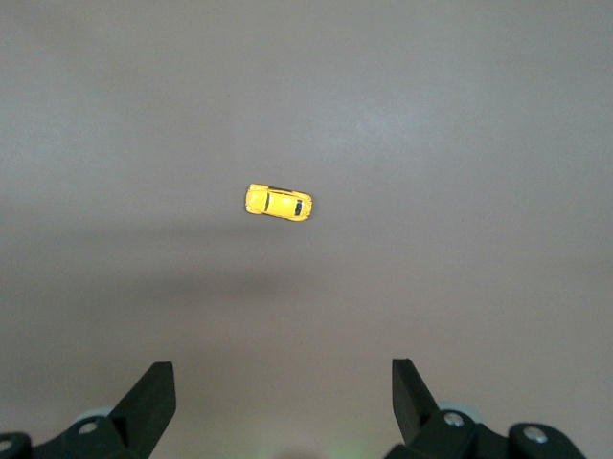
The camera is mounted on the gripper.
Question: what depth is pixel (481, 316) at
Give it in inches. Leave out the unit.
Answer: 25.3

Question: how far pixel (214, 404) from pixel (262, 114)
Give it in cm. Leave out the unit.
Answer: 52.5

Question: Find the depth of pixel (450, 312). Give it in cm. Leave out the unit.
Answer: 64.2

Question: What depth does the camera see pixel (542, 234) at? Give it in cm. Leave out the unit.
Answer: 61.7

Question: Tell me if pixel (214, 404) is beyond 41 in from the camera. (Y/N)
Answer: N

